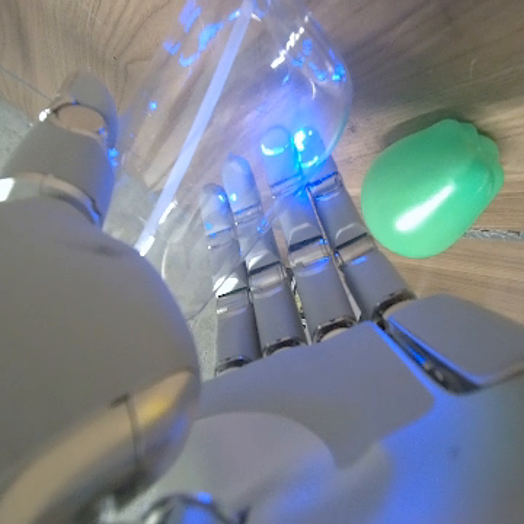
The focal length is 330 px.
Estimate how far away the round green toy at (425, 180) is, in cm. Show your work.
Physical span ≈ 6.4 cm
Edges: (390, 145), (470, 226)
Apparent span = √((470 - 390)² + (226 - 145)²) = 114 px
Distance from the camera = focal length · physical span / apparent span = 330 · 6.4 / 114 = 18.5 cm
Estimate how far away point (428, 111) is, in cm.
19.0
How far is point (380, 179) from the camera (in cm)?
20.1
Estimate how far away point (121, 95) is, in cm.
36.3
